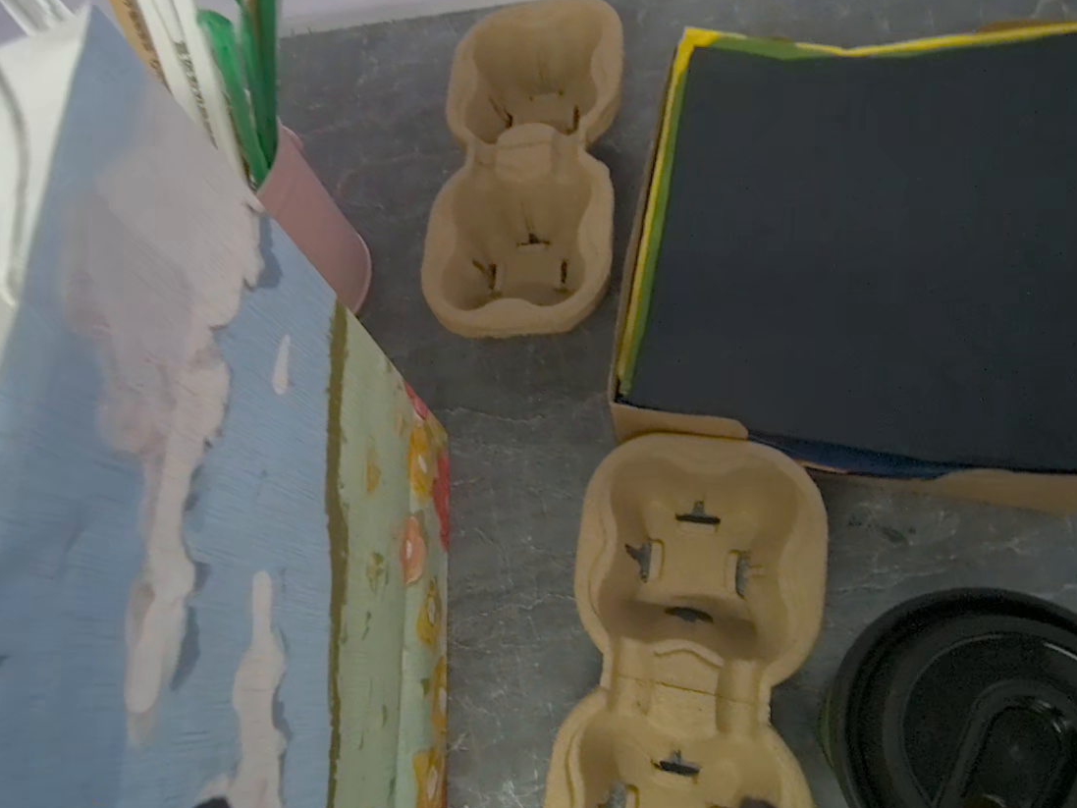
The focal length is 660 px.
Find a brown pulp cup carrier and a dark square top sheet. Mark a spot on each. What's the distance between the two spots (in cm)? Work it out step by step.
Brown pulp cup carrier: at (701, 564), depth ~ 33.4 cm
Dark square top sheet: at (897, 301), depth ~ 29.9 cm
Gap across the image ~ 13.9 cm
Depth gap = 33.4 - 29.9 = 3.5 cm
Total distance = sqrt(gap across the image**2 + depth gap**2) = sqrt(13.9**2 + 3.5**2) = 14.3 cm
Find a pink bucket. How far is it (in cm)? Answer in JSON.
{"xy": [296, 195], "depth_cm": 36.3}
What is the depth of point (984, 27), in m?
0.380
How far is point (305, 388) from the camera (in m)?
0.234
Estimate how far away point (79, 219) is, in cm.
14.7
